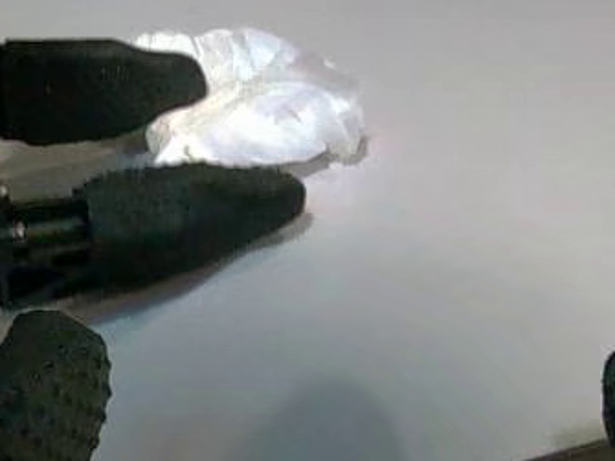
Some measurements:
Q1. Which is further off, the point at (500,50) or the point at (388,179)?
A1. The point at (500,50).

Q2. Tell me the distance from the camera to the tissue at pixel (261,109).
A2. 21.2 cm.

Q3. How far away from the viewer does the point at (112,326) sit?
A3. 17.1 cm.

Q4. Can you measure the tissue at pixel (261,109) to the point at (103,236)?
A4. 7.0 cm.

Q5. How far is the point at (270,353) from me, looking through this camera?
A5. 16.3 cm.

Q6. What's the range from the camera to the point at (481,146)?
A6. 21.9 cm.

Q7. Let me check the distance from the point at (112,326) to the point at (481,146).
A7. 11.8 cm.

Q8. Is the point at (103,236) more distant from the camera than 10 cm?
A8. Yes.

